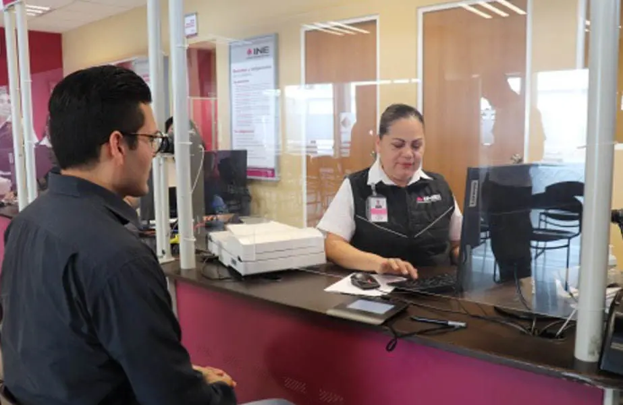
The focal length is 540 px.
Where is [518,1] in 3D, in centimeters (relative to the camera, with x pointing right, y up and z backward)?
(107, 104, -277)

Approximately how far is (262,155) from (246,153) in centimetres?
10

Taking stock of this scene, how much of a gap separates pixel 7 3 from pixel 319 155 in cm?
235

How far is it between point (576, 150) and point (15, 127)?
11.5ft

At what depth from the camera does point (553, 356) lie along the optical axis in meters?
1.17

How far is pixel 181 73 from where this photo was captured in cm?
203

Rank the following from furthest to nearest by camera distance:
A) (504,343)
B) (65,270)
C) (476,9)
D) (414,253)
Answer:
1. (476,9)
2. (414,253)
3. (504,343)
4. (65,270)

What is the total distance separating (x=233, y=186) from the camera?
289 centimetres

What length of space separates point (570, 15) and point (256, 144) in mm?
1683

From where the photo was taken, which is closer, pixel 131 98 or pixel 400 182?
pixel 131 98

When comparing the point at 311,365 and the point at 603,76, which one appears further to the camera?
the point at 311,365

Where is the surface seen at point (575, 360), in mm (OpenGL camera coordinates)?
(559, -336, -1138)

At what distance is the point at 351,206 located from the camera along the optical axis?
2.18 meters

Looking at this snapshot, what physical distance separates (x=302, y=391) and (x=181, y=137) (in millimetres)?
1024

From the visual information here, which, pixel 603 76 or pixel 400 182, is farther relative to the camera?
pixel 400 182

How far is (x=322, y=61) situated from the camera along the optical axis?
3025 millimetres

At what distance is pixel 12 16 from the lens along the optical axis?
3621mm

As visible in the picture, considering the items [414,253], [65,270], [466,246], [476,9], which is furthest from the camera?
[476,9]

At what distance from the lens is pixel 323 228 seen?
2.17 meters

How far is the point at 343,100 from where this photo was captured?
298cm

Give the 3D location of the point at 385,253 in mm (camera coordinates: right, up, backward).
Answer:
(295, -204, -2131)

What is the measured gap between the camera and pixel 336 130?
2.91m

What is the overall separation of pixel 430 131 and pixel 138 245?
252 centimetres
